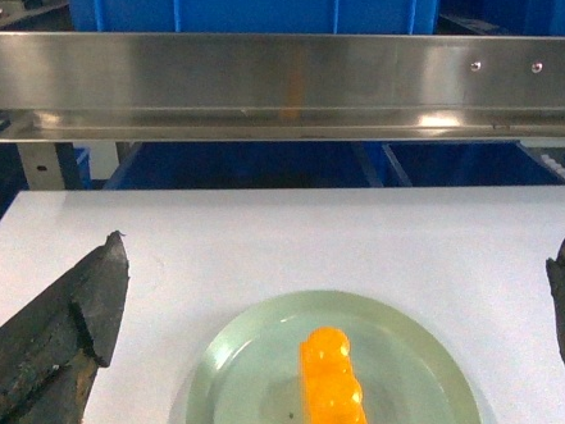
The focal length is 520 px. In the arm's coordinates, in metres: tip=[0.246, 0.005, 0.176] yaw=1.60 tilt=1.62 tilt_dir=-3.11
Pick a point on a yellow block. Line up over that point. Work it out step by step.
Yellow block: pixel (331, 386)
Spot straight below the gripper: below the picture
Offset right in the picture ≈ 0.018 m
Offset up in the picture ≈ 0.122 m
Picture right, in the arm's axes = (cos(yaw), sin(yaw)) = (cos(1.60), sin(1.60)) = (-0.029, 1.000)
Picture up, in the arm's axes = (-sin(yaw), cos(yaw)) = (-1.000, -0.029)
Move = offset right × picture right + offset up × picture up = 0.018 × (-0.029, 1.000) + 0.122 × (-1.000, -0.029) = (-0.123, 0.014) m
New position = tip + move = (0.246, 0.005) + (-0.123, 0.014) = (0.123, 0.019) m
Length of the move = √((-0.123)² + 0.014²) = 0.124 m
Lined up already (within 0.02 m)? 0.124 ≥ 0.02, so no
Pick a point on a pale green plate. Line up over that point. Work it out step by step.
Pale green plate: pixel (240, 381)
Spot straight below the gripper: below the picture
Offset right in the picture ≈ -0.040 m
Offset up in the picture ≈ 0.157 m
Picture right, in the arm's axes = (cos(yaw), sin(yaw)) = (cos(1.60), sin(1.60)) = (-0.029, 1.000)
Picture up, in the arm's axes = (-sin(yaw), cos(yaw)) = (-1.000, -0.029)
Move = offset right × picture right + offset up × picture up = -0.040 × (-0.029, 1.000) + 0.157 × (-1.000, -0.029) = (-0.156, -0.045) m
New position = tip + move = (0.246, 0.005) + (-0.156, -0.045) = (0.090, -0.040) m
Length of the move = √((-0.156)² + (-0.045)²) = 0.162 m
Lined up already (within 0.02 m)? 0.162 ≥ 0.02, so no
